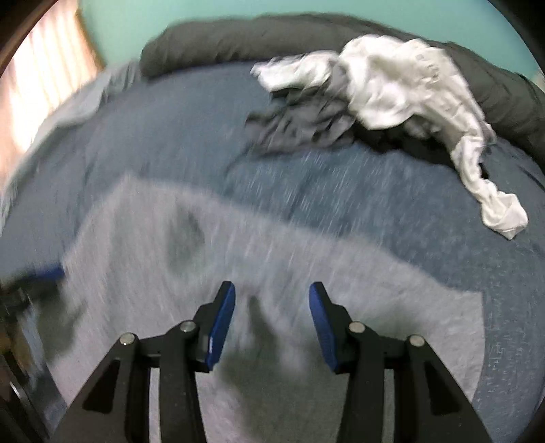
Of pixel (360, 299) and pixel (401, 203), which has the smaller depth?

pixel (360, 299)

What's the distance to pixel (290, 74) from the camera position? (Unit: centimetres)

29.4

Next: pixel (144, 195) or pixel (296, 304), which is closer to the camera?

pixel (296, 304)

